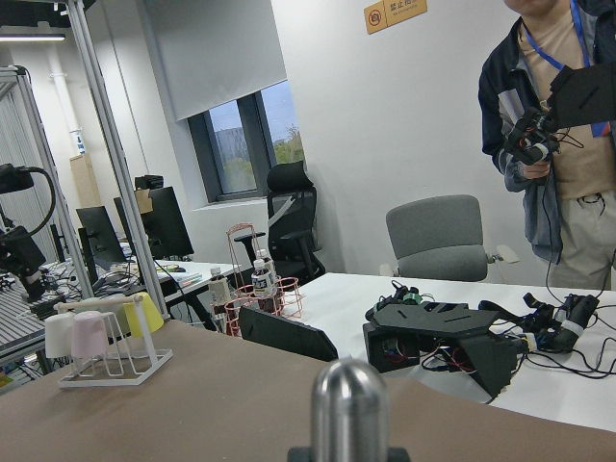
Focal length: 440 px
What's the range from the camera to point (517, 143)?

115.6 cm

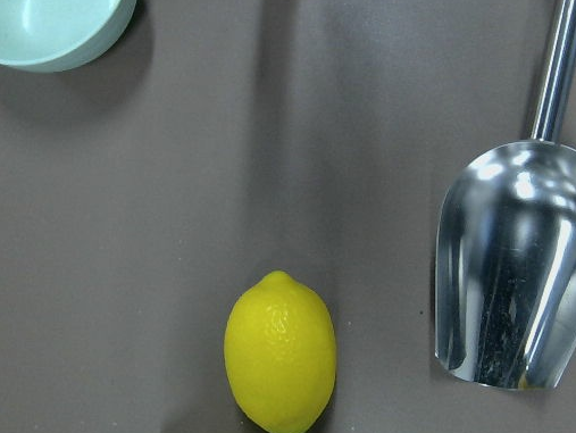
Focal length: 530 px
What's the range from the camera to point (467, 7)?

35.4 cm

